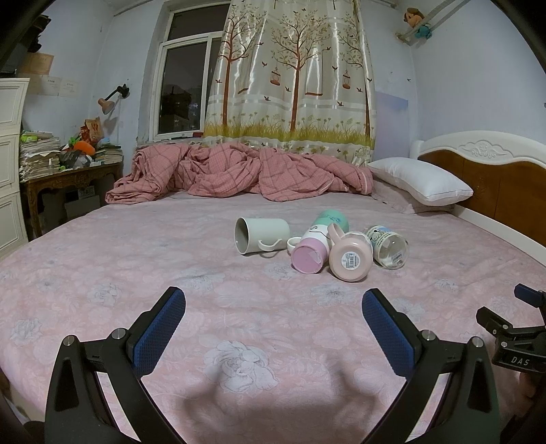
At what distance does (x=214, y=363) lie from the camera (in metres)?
0.18

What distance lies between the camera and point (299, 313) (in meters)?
0.28

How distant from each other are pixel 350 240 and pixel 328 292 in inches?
4.05

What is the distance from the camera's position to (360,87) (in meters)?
1.13

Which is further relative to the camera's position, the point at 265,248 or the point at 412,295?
the point at 265,248

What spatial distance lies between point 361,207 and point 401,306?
752 mm

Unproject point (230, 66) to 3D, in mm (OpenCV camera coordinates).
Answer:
(-293, -1152, 1148)

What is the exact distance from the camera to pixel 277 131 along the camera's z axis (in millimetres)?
1327

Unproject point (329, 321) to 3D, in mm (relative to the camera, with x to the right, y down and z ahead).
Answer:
(79, 128, 261)

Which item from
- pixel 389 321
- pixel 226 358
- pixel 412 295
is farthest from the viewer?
pixel 412 295

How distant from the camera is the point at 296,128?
130.5cm

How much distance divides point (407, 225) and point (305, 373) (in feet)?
2.42

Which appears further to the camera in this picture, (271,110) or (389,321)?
(271,110)

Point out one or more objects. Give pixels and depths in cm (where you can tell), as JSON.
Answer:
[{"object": "cluttered desk", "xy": [65, 167]}, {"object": "pink-and-white cup", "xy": [309, 254], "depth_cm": 39.0}, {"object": "white pillow", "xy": [420, 183], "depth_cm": 81.4}, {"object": "clear glass", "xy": [389, 246]}, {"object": "wooden headboard", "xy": [495, 178]}, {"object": "green cup", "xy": [331, 219]}]

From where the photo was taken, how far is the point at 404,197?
97.6 cm

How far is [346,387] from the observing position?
15.5 centimetres

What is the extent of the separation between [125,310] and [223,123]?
1335 millimetres

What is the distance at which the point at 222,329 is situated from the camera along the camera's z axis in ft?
0.79
